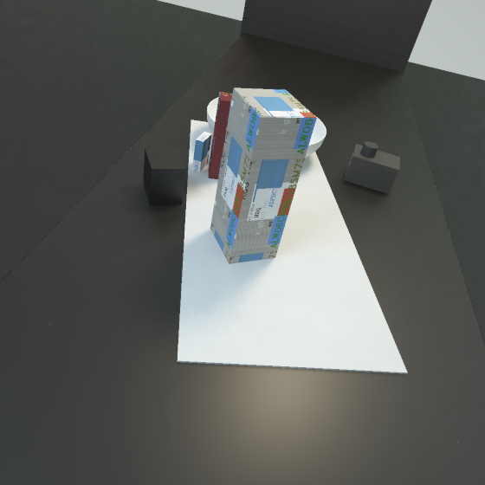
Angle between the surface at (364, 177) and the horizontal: 90°
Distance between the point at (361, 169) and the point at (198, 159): 266 millimeters
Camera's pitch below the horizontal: 38°
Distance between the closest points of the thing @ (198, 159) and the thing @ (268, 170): 136 millimeters
